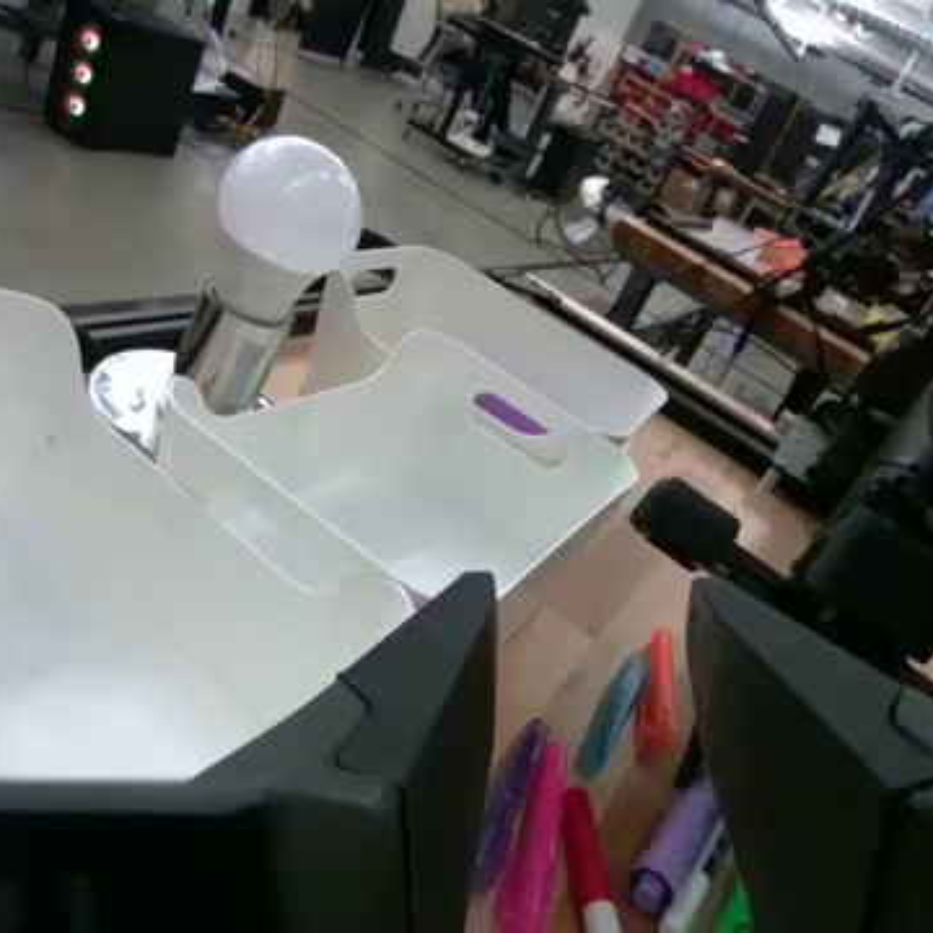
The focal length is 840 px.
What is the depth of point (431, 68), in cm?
416.3
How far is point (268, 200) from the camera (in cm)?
32.5
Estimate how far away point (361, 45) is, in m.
4.375
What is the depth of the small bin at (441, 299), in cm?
53.5
